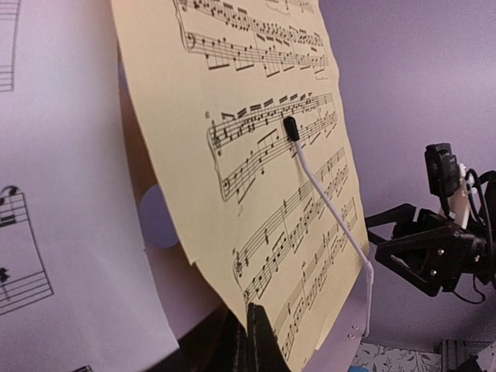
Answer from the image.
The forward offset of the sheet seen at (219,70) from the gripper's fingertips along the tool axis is 1.4 inches.
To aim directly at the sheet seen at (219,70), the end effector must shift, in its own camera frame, up.
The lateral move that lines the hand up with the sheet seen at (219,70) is 0.4 inches to the left.
